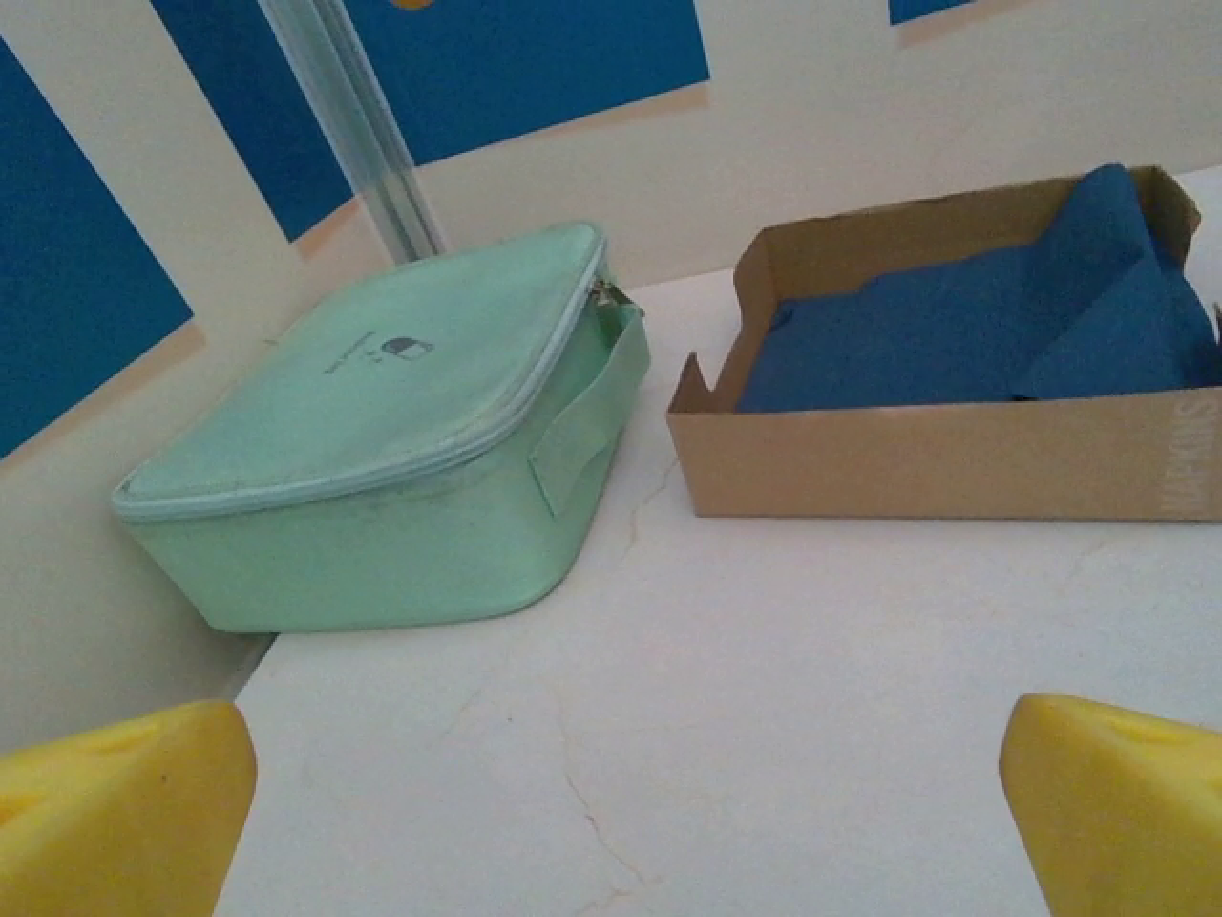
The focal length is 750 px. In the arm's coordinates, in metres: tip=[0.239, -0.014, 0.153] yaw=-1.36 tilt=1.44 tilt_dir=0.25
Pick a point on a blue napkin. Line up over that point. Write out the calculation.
Blue napkin: at (1045, 316)
Spot straight below the gripper: below the image
Gap right in the image ≈ 0.184 m
Gap up in the image ≈ 0.287 m
Image right, in the arm's axes = (cos(yaw), sin(yaw)) = (cos(-1.36), sin(-1.36)) = (0.209, -0.978)
Image up, in the arm's axes = (-sin(yaw), cos(yaw)) = (0.978, 0.209)
Move = gap right × image right + gap up × image up = 0.184 × (0.209, -0.978) + 0.287 × (0.978, 0.209) = (0.319, -0.120) m
New position = tip + move = (0.239, -0.014) + (0.319, -0.120) = (0.558, -0.134) m
Distance to move = √(0.319² + (-0.120)²) = 0.341 m
Lined up before moving (within 0.02 m)? 0.341 ≥ 0.02, so no
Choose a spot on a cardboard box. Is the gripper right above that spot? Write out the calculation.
Cardboard box: at (1135, 457)
Spot straight below the gripper: below the image
Gap right in the image ≈ 0.154 m
Gap up in the image ≈ 0.155 m
Image right, in the arm's axes = (cos(yaw), sin(yaw)) = (cos(-1.36), sin(-1.36)) = (0.209, -0.978)
Image up, in the arm's axes = (-sin(yaw), cos(yaw)) = (0.978, 0.209)
Move = gap right × image right + gap up × image up = 0.154 × (0.209, -0.978) + 0.155 × (0.978, 0.209) = (0.184, -0.118) m
New position = tip + move = (0.239, -0.014) + (0.184, -0.118) = (0.423, -0.132) m
Distance to move = √(0.184² + (-0.118)²) = 0.219 m
Lined up (within 0.02 m)? 0.219 ≥ 0.02, so no
